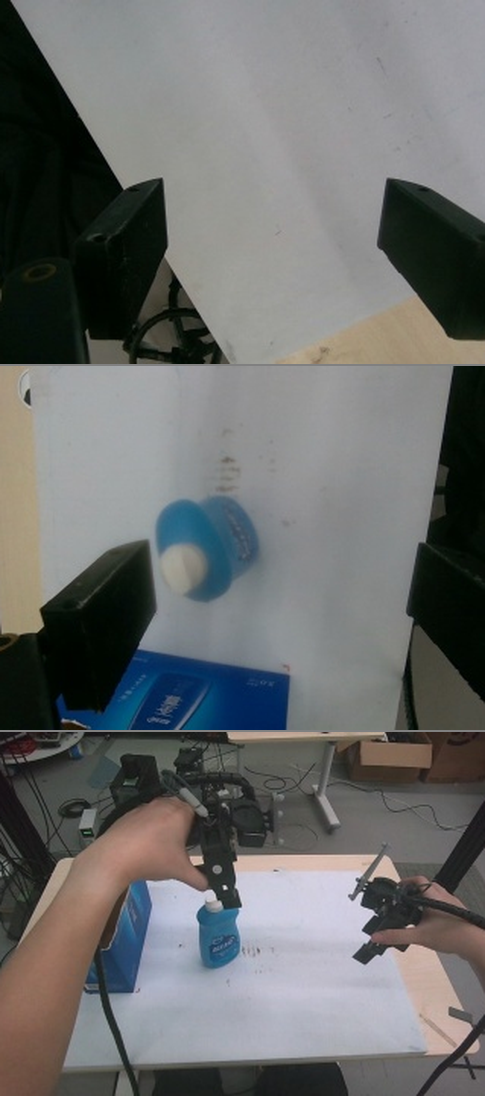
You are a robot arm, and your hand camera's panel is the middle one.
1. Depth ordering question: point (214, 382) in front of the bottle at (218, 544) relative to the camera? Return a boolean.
False
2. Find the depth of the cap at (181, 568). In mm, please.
222 millimeters
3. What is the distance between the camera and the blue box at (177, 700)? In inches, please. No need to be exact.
14 inches
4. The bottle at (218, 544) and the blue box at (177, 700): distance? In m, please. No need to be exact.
0.21 meters
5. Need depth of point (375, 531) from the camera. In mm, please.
382 millimeters
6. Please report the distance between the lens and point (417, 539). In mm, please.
376 millimeters
